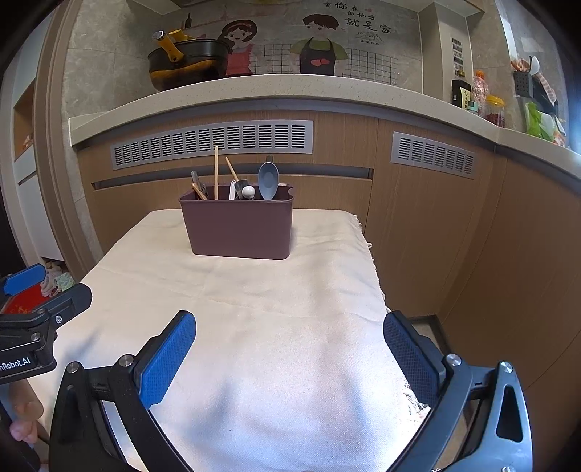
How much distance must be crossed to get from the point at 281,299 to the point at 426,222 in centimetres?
49.3

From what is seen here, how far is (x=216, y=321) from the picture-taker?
0.254 m

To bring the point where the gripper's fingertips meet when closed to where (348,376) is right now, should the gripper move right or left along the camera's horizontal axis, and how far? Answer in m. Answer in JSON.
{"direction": "right", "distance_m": 0.057}

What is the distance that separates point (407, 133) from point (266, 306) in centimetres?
48.9

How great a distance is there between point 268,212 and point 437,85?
1004 mm

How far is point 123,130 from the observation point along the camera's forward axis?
433 millimetres

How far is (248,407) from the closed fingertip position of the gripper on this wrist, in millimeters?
123

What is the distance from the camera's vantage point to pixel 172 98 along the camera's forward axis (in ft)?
1.258

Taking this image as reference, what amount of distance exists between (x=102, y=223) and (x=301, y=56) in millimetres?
1073

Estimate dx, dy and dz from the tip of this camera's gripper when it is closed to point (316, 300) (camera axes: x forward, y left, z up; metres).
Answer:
(0.154, -0.034, -0.034)

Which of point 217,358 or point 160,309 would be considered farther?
point 160,309

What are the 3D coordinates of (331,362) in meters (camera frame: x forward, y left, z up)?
(0.206, -0.044, -0.120)

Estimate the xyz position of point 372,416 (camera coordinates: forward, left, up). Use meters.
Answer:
(0.148, -0.075, -0.154)

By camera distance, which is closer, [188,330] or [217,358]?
[188,330]

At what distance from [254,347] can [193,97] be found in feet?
1.663

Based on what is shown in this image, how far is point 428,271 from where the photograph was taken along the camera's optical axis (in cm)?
63.0

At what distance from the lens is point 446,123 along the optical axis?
0.387 meters

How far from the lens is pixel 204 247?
365mm

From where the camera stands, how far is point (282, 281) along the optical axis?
31.9 centimetres

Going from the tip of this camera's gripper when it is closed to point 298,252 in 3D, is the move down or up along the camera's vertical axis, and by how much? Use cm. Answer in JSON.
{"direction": "up", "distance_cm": 2.6}

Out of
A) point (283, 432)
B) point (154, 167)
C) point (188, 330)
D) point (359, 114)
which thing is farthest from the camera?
point (154, 167)

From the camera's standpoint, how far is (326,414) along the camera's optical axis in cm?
15.6

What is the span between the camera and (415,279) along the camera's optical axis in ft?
2.130

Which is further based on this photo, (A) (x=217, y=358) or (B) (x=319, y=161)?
(B) (x=319, y=161)

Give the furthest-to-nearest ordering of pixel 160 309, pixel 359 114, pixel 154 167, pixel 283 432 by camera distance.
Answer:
pixel 154 167, pixel 359 114, pixel 160 309, pixel 283 432

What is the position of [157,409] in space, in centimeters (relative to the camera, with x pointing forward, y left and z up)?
(14.5, 12.8, -15.9)

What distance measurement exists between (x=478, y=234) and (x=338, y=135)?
547 millimetres
